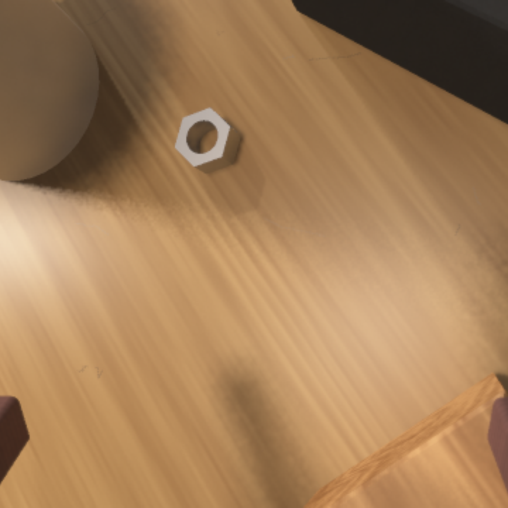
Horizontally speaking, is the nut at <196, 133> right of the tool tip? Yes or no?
No.
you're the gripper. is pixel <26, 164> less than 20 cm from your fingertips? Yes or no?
Yes.
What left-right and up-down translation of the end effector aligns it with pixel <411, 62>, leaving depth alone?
3.5 cm right, then 4.5 cm up.
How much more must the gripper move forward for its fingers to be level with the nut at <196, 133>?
9.9 cm.
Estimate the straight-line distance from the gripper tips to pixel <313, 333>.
6.7 cm.
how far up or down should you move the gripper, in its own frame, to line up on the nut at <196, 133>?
2.3 cm up.
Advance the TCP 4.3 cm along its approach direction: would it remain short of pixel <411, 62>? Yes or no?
Yes.
